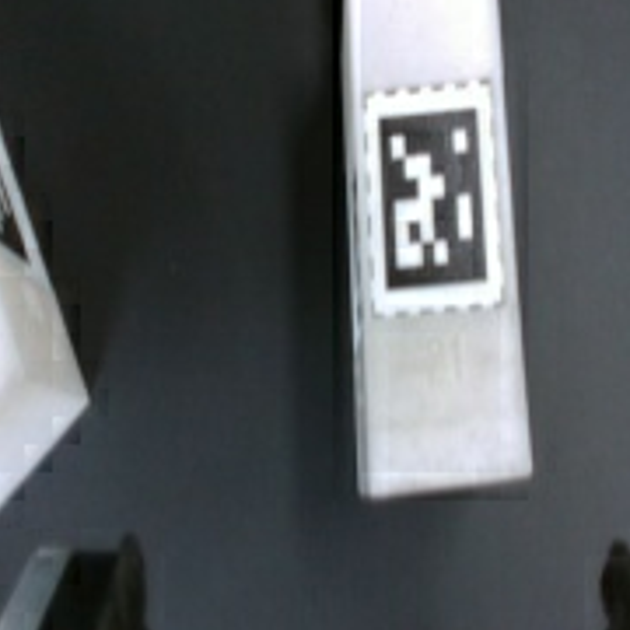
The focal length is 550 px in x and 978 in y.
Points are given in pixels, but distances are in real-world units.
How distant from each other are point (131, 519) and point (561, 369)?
10.6 cm

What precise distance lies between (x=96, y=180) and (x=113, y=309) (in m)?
0.02

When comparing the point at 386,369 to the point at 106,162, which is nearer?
the point at 386,369

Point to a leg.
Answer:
(432,222)

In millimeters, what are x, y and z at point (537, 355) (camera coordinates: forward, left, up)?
(136, -55, -6)

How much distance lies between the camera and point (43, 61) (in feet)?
0.49

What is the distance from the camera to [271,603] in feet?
0.42

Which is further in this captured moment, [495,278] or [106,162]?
[106,162]

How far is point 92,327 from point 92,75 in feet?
0.13

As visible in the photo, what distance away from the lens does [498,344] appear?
0.345 feet

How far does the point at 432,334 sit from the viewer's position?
0.11 metres

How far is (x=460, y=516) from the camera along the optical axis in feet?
0.43

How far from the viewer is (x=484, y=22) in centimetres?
11.4

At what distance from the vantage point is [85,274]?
0.14 meters

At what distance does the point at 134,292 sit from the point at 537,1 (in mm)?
115

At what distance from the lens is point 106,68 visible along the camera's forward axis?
0.487 feet

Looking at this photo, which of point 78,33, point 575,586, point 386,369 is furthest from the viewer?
point 78,33

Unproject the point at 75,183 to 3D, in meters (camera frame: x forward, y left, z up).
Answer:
(0.145, 0.061, 0.019)
